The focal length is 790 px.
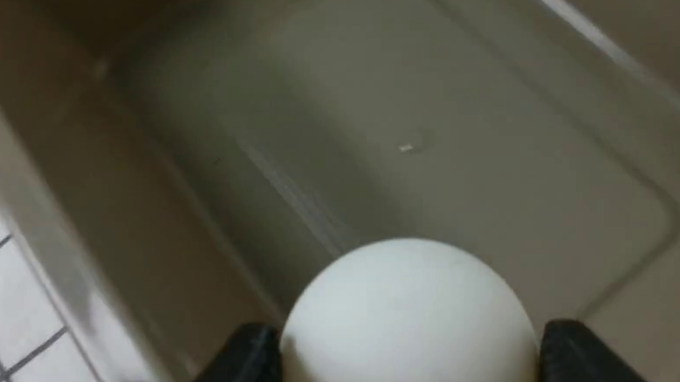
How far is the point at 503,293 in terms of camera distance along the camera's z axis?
0.116 metres

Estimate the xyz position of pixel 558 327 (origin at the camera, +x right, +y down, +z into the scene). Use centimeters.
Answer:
(3.1, 1.9, 11.2)

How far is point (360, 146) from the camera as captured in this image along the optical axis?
0.984 feet

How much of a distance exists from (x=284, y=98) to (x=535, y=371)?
0.218 metres

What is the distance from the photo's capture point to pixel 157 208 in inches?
10.51

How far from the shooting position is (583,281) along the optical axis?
0.261 m

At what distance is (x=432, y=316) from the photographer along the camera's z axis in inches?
4.28

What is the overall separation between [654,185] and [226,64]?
0.572 feet

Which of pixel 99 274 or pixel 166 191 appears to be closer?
pixel 99 274

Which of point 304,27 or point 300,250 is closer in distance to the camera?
point 300,250

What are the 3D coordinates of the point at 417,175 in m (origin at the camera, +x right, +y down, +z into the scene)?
(0.029, -0.006, 0.290)

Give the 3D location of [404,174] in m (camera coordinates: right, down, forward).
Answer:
(0.024, -0.006, 0.291)

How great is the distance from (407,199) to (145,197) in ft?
0.298

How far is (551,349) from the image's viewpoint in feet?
0.350

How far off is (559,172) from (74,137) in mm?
164

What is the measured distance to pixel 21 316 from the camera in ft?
0.975

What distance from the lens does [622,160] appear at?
10.89 inches

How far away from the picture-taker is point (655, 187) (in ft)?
0.886

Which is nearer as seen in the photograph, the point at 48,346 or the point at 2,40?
the point at 2,40

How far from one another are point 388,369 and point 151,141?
9.09 inches

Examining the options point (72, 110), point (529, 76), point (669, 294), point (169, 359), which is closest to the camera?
point (169, 359)

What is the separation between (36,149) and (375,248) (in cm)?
13.1

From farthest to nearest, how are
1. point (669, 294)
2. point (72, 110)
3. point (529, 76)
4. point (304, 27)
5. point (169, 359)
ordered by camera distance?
1. point (304, 27)
2. point (529, 76)
3. point (72, 110)
4. point (669, 294)
5. point (169, 359)
